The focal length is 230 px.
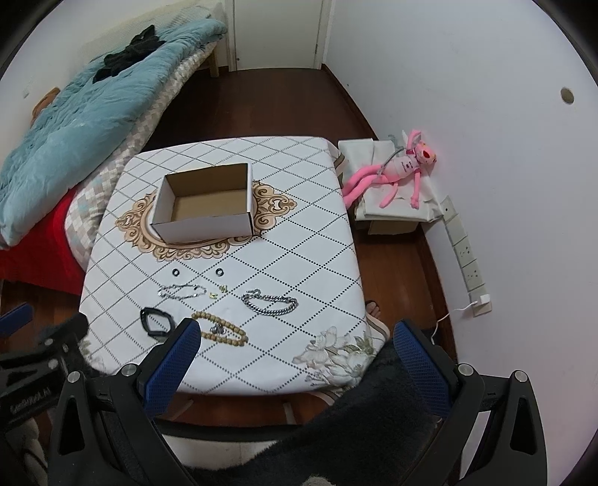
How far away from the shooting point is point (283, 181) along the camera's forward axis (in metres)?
0.475

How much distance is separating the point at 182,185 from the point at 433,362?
479mm

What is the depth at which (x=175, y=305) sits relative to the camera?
1.130 feet

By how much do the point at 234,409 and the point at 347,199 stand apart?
82.7cm

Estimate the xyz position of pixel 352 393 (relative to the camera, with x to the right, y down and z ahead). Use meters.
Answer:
(0.084, 0.211, 0.298)

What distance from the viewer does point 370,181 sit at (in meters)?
0.800

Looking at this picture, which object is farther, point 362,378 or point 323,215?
point 323,215

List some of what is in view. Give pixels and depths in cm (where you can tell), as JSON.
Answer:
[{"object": "thick silver chain bracelet", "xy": [270, 302]}, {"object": "wooden bead bracelet", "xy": [221, 329]}, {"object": "thin silver chain", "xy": [183, 291]}, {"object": "pink plush toy", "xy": [396, 172], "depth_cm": 80.2}, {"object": "black band", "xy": [156, 322]}, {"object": "open cardboard box", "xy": [206, 204], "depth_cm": 43.2}]

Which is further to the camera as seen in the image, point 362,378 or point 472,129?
point 472,129

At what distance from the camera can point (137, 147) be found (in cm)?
55.7

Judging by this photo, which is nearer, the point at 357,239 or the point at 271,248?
the point at 271,248

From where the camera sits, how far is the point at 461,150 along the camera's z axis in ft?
1.882

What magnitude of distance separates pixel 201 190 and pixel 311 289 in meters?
0.297

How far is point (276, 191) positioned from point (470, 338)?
2.620 feet

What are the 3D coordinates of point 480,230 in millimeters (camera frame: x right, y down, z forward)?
(584, -75, 558)

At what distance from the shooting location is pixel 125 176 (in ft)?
1.516

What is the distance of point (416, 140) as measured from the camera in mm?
758

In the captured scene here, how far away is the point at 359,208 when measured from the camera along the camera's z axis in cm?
78.4
